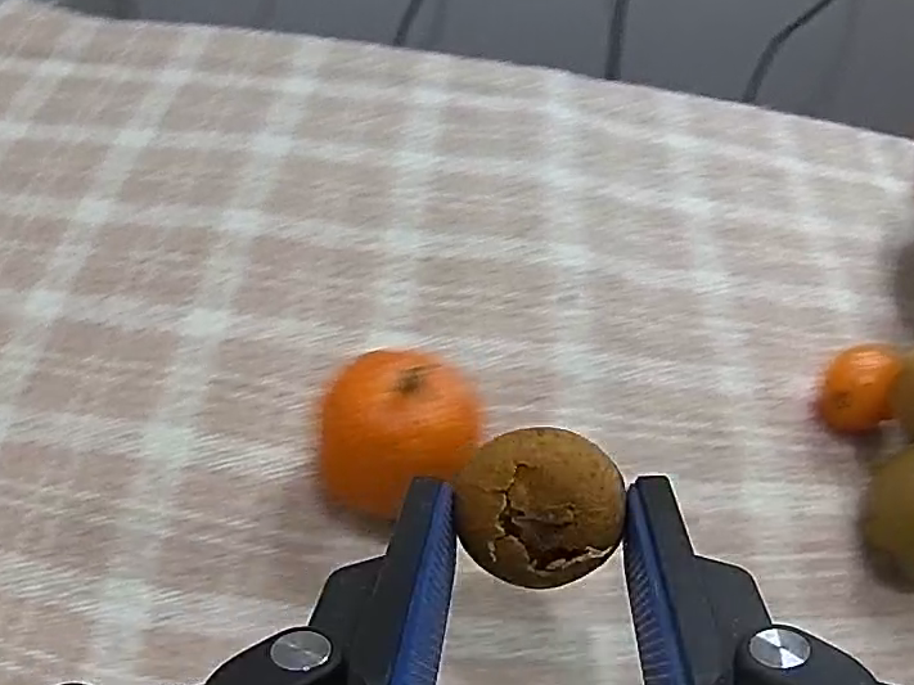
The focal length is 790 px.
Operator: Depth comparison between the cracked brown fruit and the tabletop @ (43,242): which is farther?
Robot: the tabletop
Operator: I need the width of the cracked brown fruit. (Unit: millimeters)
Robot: around 25 mm
